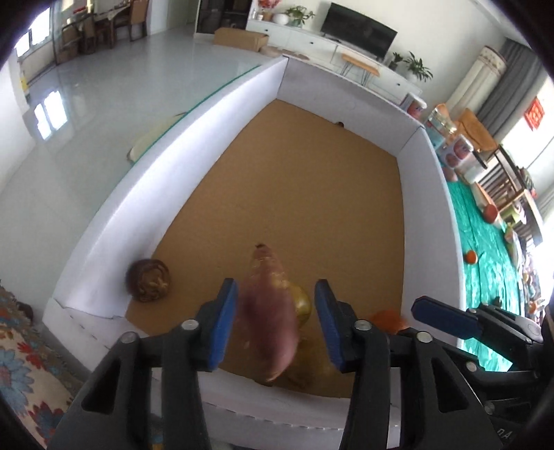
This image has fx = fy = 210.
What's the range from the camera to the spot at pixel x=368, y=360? 57mm
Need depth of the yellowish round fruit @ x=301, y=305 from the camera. 153mm
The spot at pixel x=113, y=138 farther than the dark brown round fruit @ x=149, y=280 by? 782mm
